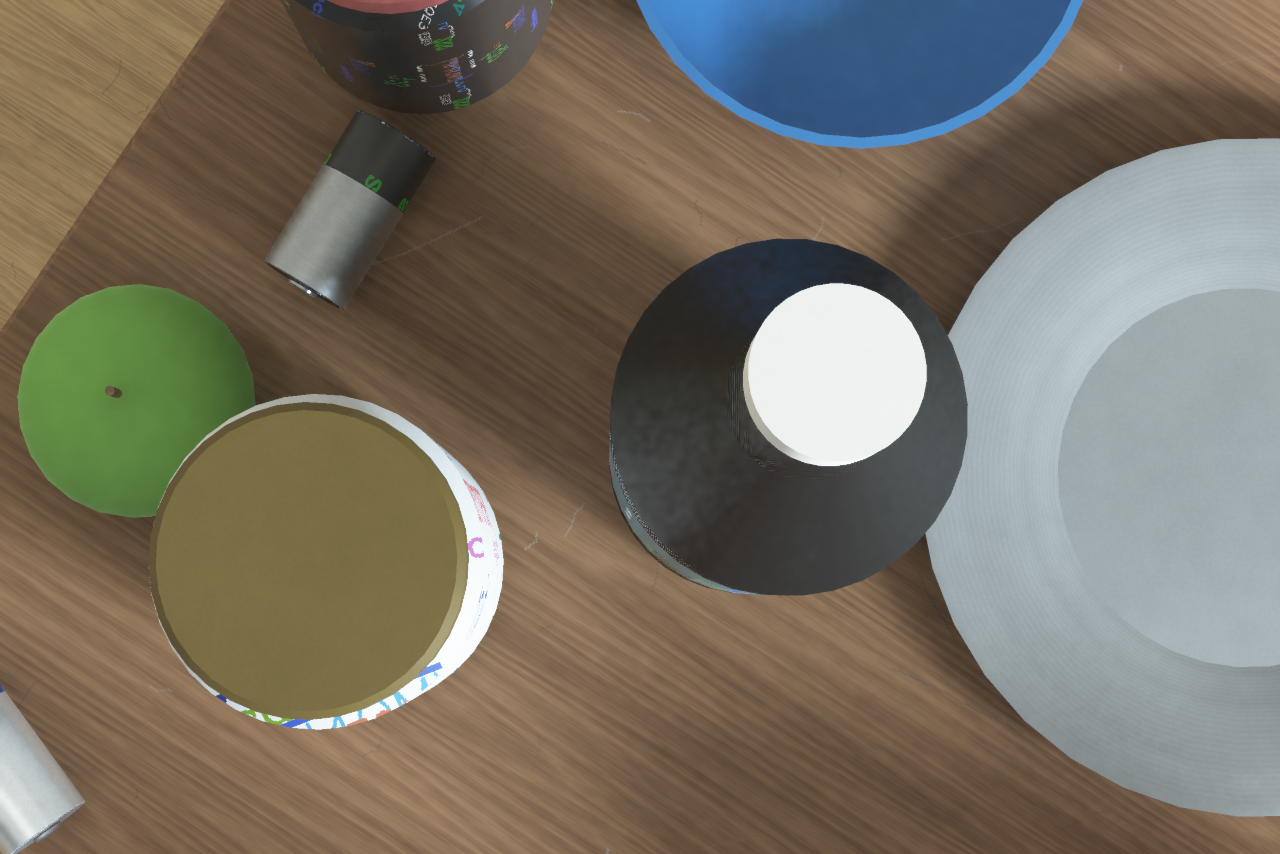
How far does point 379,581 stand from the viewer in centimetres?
59.2

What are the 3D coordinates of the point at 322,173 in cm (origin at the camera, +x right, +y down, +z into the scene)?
(-8.8, -7.0, 71.9)

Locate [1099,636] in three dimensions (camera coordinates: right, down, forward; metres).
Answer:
(0.129, 0.059, 0.727)

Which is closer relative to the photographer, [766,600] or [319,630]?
[319,630]

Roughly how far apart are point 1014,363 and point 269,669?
24.4 centimetres

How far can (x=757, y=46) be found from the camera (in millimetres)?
735

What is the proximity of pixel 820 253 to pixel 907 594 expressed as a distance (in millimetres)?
211

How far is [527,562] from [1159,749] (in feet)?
0.602

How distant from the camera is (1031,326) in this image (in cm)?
72.7

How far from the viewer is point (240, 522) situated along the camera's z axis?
0.592 meters

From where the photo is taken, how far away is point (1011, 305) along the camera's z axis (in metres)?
0.725

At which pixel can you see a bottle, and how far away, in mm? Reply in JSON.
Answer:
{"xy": [785, 420], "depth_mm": 435}

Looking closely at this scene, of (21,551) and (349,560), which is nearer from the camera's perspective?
(349,560)

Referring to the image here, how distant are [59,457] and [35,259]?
890 mm

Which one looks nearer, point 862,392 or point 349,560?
point 862,392

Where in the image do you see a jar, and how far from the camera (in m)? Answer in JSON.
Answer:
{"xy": [323, 562], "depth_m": 0.592}

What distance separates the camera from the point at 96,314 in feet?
2.250

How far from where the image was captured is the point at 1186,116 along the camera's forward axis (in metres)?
0.744

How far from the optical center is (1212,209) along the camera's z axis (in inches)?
28.73
